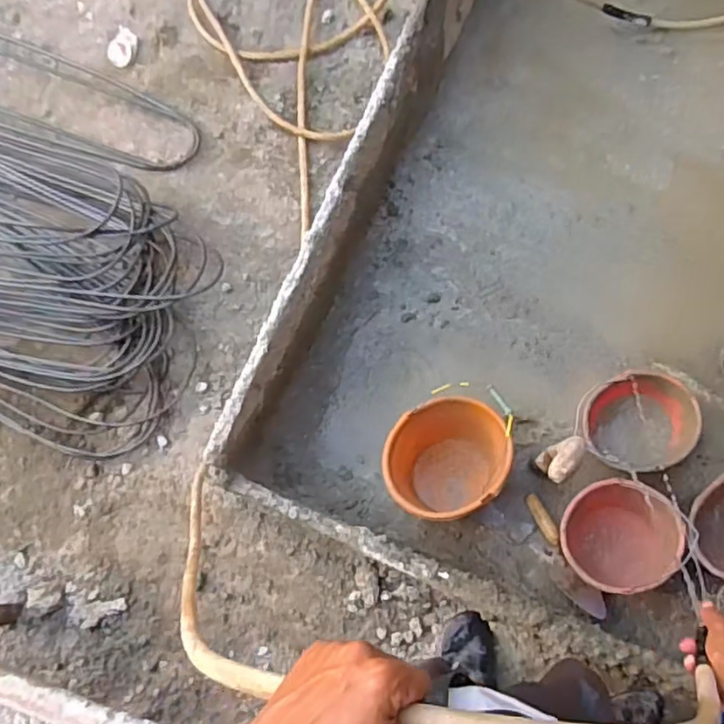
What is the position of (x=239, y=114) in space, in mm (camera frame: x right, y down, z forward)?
(-318, -667, 1901)

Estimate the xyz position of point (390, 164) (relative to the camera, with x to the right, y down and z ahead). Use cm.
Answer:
(9.0, -50.4, 172.2)

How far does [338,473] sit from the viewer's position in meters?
1.491

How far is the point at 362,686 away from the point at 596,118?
5.706 ft

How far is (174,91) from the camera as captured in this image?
199.3 centimetres

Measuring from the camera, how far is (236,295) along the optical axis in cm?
172.8

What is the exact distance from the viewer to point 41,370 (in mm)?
1766

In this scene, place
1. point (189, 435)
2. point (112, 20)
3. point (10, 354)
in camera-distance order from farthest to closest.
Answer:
point (112, 20)
point (10, 354)
point (189, 435)

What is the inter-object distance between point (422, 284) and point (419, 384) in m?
0.266

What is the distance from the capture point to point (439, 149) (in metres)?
1.773

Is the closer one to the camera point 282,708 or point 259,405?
point 282,708

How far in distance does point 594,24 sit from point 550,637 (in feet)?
5.117

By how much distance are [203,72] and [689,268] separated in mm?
1465

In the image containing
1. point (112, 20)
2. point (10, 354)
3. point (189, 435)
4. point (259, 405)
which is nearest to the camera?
point (259, 405)

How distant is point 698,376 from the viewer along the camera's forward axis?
1.452 metres

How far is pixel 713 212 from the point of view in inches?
63.18

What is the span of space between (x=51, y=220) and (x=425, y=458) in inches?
47.63

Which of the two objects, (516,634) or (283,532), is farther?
(283,532)

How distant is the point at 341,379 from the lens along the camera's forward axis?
5.186 feet

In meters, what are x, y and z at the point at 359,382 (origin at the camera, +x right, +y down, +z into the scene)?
(0.003, 0.060, 1.579)

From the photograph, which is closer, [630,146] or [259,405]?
[259,405]

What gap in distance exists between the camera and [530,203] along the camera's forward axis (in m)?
1.679

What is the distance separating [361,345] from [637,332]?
0.699 m
